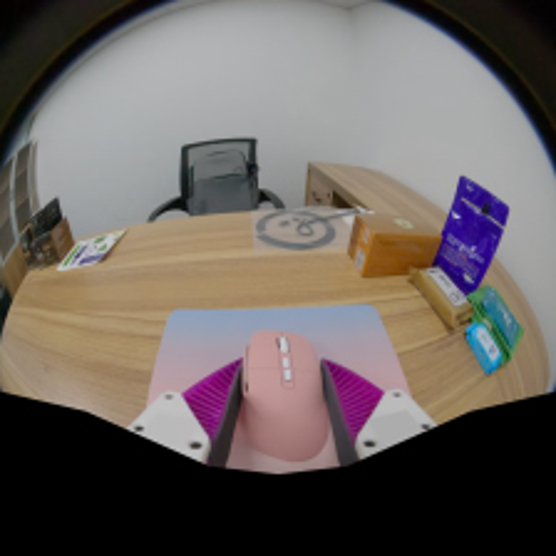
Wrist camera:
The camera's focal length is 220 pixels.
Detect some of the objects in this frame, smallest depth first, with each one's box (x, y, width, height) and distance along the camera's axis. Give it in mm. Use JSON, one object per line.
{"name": "pink and blue mousepad", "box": [146, 305, 264, 169], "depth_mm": 138}
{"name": "small brown box", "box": [410, 268, 64, 62], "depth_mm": 229}
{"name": "small brown box", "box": [348, 213, 94, 65], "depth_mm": 282}
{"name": "clear plastic bag", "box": [253, 206, 104, 47], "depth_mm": 435}
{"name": "black mesh office chair", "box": [149, 139, 136, 82], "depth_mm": 952}

